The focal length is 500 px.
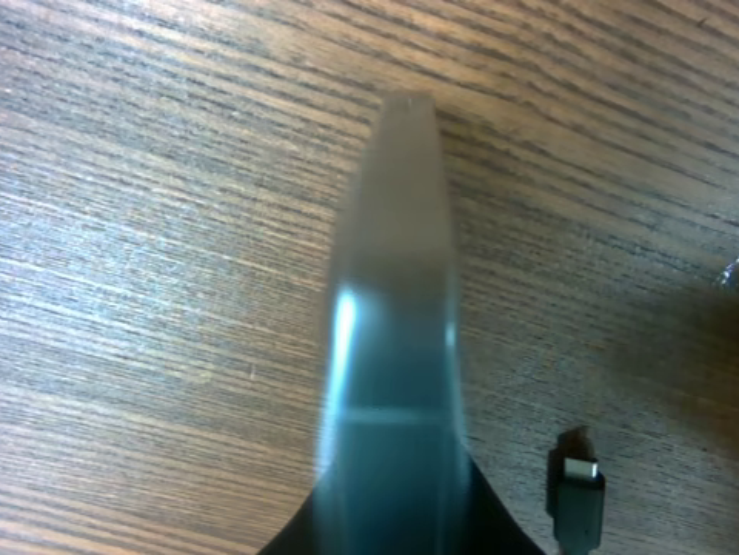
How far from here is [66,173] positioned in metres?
0.102

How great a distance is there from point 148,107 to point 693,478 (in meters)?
0.157

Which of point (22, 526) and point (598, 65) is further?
point (22, 526)

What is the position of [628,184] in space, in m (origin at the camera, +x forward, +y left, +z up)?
(0.094, -0.051, 0.018)

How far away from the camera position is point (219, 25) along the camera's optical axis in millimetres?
89

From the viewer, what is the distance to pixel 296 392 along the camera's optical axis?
0.121 metres

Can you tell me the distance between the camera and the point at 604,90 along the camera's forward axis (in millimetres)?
88

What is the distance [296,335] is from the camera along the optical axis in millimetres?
114

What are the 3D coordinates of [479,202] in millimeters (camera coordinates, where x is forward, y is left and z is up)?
(98, -22, 15)

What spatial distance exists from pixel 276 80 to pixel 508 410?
9.0 centimetres

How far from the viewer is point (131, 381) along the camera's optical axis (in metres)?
0.123

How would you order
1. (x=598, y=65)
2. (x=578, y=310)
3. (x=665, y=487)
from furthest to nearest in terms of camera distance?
1. (x=665, y=487)
2. (x=578, y=310)
3. (x=598, y=65)

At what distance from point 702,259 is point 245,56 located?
0.100 meters

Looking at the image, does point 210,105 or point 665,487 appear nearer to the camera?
point 210,105

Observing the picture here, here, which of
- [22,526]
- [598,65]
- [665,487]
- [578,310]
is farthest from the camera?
[22,526]

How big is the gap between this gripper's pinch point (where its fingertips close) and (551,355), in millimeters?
42

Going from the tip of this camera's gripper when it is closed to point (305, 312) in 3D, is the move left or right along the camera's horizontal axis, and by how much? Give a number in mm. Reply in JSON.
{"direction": "left", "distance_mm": 21}

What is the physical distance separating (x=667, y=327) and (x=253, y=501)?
11.5cm

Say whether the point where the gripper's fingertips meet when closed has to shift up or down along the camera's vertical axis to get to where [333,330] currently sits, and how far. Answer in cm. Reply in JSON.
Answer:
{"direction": "up", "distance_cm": 2.2}

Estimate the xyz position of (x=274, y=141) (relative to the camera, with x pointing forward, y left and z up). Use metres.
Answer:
(0.096, 0.018, 0.026)

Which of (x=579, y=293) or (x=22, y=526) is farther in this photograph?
(x=22, y=526)

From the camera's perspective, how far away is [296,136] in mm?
96

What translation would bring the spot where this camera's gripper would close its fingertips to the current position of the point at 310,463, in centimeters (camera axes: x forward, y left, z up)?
(3.6, 2.2, -1.4)

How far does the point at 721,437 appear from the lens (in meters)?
0.119

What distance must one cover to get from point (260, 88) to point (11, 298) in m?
0.074

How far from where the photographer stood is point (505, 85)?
0.089 meters

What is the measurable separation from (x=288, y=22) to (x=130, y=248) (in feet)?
0.185
